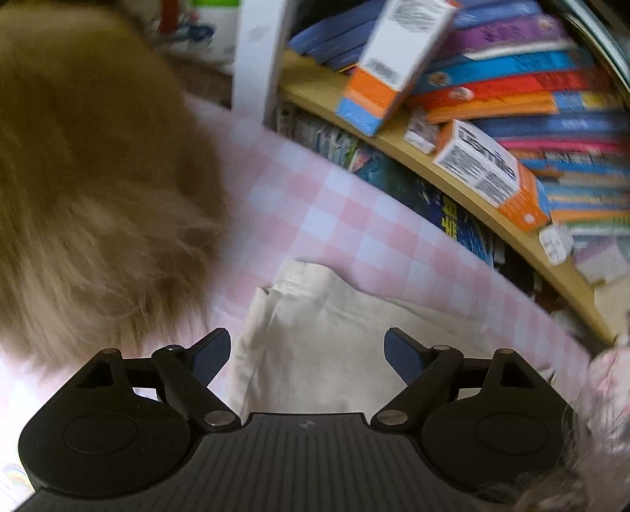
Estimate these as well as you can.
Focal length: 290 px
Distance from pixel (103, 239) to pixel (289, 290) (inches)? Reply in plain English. The Euclidean distance from pixel (289, 290) to pixel (103, 239) measures 5.4 inches.
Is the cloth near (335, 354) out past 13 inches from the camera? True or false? false
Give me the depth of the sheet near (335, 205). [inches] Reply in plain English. The estimated depth of the sheet near (335, 205) from the camera is 10.2 inches.
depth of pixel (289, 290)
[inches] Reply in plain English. In this image, the depth of pixel (289, 290) is roughly 8.5 inches.
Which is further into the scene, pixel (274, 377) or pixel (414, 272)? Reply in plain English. Of pixel (274, 377) and pixel (414, 272), the one with the larger depth is pixel (414, 272).
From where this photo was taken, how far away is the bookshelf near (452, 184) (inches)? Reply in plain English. The bookshelf near (452, 184) sits 10.0 inches from the camera.
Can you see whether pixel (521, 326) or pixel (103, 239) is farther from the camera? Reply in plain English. From the camera's viewpoint, the farther of pixel (521, 326) and pixel (103, 239) is pixel (521, 326).
